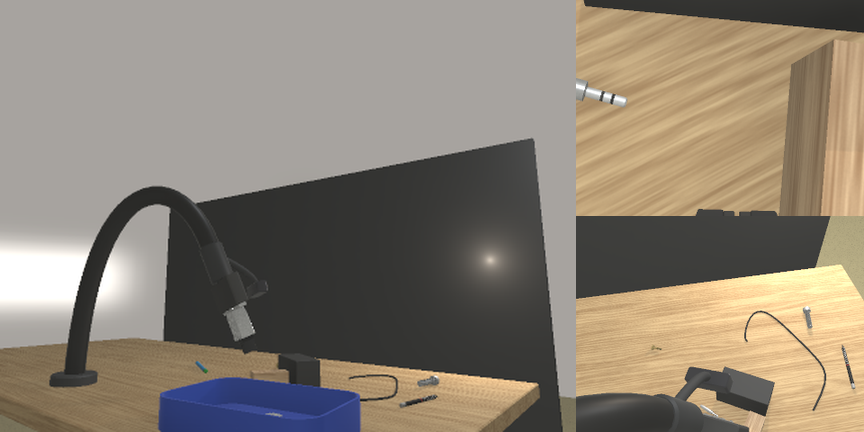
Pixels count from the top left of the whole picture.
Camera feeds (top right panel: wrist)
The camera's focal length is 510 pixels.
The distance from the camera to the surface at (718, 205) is 17.9 cm.
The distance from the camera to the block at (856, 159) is 14.7 cm.
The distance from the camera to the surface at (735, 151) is 18.2 cm.
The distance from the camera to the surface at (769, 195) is 18.3 cm.
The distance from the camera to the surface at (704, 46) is 18.4 cm.
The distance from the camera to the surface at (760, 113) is 18.5 cm.
